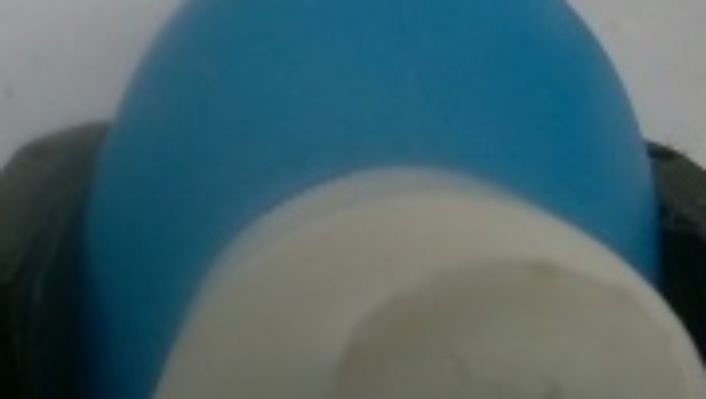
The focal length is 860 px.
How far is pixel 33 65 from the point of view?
22.2cm

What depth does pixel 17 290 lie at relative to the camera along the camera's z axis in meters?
0.07

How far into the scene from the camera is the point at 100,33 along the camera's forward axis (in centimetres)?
22.2

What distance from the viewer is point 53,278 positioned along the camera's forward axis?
0.08 m
